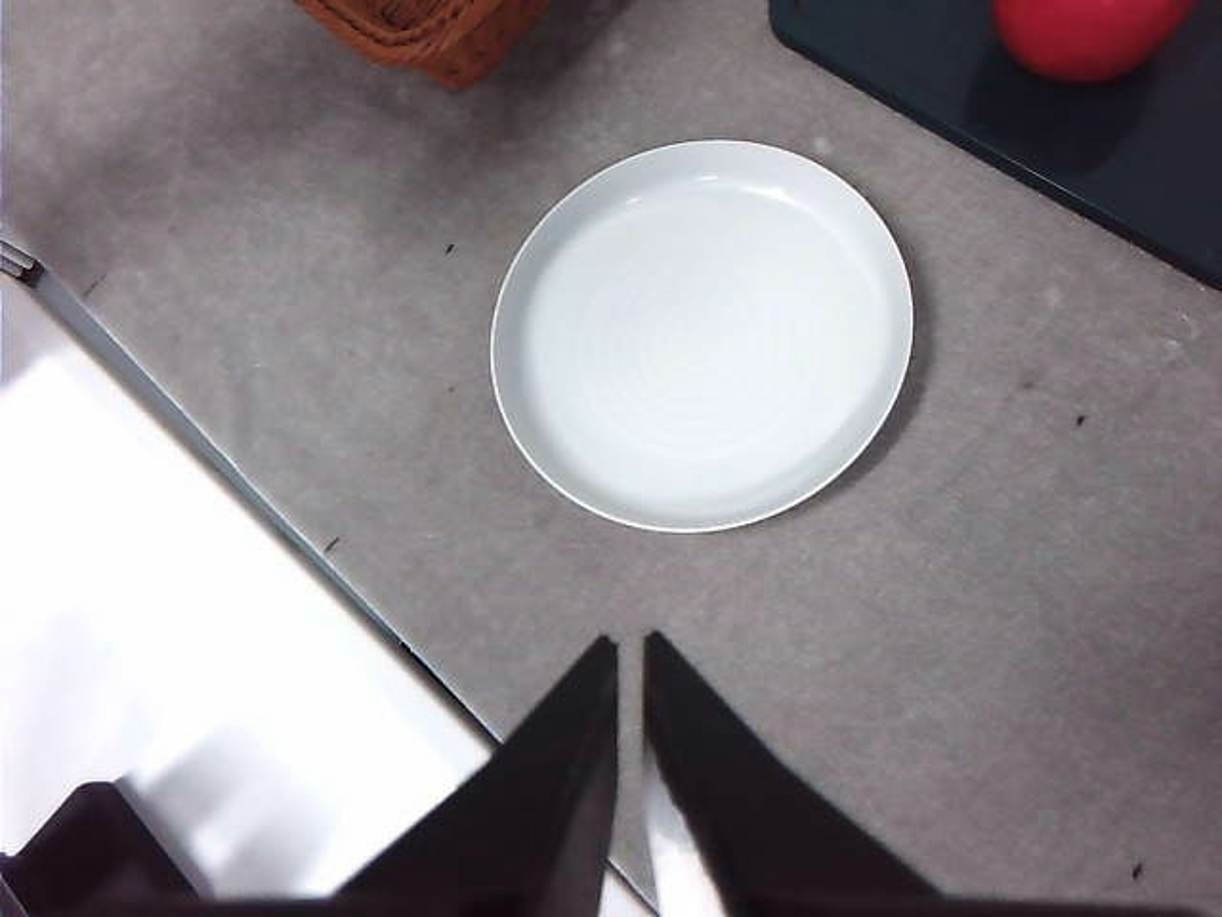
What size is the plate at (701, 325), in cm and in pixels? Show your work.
True span ≈ 18.7 cm
Opposite edges: (491, 337), (911, 337)
Apparent span = 911 - 491 = 420 px
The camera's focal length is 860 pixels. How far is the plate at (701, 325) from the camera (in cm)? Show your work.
Depth = focal length * true span / apparent span = 860 * 18.7 / 420 = 38.3 cm
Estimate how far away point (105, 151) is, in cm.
51.4
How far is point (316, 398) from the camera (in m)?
0.432
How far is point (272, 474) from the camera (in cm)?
42.5
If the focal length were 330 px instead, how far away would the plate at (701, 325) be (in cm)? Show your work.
Depth = focal length * true span / apparent span = 330 * 18.7 / 420 = 14.7 cm
